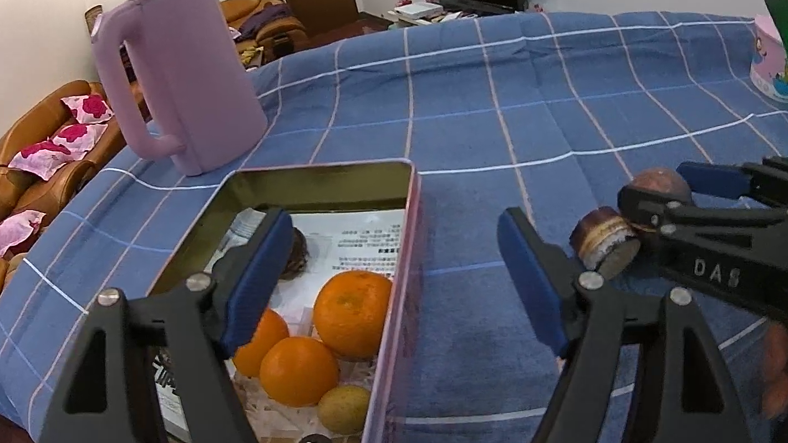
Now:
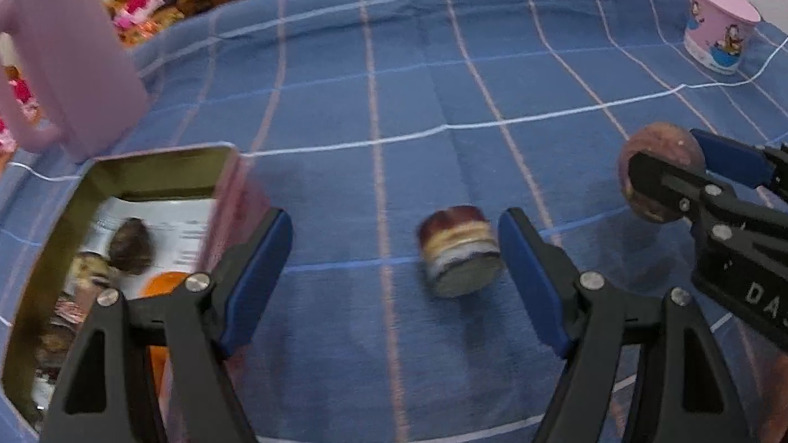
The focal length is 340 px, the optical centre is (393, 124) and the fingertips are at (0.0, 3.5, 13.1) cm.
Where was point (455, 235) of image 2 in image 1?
[610, 226]
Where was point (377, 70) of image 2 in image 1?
[502, 106]
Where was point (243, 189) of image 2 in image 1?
[420, 200]
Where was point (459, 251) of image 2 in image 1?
[617, 236]
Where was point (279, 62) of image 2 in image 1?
[409, 95]
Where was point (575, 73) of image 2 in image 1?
[665, 108]
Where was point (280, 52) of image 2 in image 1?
[409, 86]
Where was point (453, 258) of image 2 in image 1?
[614, 241]
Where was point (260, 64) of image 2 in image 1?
[388, 96]
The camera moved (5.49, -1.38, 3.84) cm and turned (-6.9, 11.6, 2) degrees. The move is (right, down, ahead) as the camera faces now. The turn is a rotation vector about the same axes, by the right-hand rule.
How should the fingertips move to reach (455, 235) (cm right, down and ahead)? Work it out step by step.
Same point in image 1: (610, 226)
Lens distortion: too large to triangulate
Estimated depth ~ 13.4 cm
Right of the camera ~ 2.6 cm
Down from the camera ~ 4.6 cm
Offset = (right, down, depth) - fingertips = (2.6, 4.6, 13.4) - (0.0, 3.5, 13.1) = (2.6, 1.1, 0.3) cm
Between the fingers? maybe
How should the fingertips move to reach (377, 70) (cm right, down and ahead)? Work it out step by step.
Same point in image 1: (502, 106)
Lens distortion: too large to triangulate
Estimated depth ~ 30.5 cm
Right of the camera = (x - centre x) * depth / focal length = (377 - 393) * 30.5 / 340 = -1.4 cm
Down from the camera = (y - centre y) * depth / focal length = (70 - 124) * 30.5 / 340 = -4.8 cm
Offset = (right, down, depth) - fingertips = (-1.4, -4.8, 30.5) - (0.0, 3.5, 13.1) = (-1.4, -8.3, 17.4) cm
Between the fingers? no
